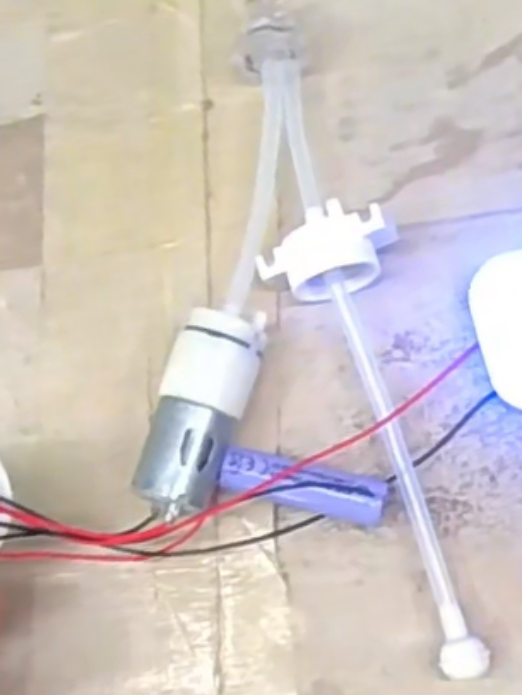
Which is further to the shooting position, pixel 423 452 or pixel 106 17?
pixel 106 17

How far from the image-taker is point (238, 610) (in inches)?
11.45

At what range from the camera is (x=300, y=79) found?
0.316 m

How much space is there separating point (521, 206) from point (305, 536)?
4.78 inches

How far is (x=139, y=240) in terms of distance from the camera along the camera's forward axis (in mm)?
322

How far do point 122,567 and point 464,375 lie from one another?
4.78 inches

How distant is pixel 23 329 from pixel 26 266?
0.85 inches

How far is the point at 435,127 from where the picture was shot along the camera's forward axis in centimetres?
31.8

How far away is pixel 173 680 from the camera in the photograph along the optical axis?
0.286 m

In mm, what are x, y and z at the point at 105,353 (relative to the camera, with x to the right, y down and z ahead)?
(-50, 2, 315)

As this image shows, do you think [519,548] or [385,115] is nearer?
[519,548]

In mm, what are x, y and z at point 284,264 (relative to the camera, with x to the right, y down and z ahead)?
(7, -25, 298)

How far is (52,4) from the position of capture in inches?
13.45

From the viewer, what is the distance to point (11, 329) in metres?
0.320

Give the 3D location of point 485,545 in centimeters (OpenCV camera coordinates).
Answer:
(6.7, 5.9, 28.6)

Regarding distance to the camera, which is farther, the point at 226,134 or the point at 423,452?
the point at 226,134

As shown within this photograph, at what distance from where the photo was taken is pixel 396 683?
0.279m

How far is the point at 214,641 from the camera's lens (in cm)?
28.9

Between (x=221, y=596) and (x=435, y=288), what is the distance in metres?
0.116

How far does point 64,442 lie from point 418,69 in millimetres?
164

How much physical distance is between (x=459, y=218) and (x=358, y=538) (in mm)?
104
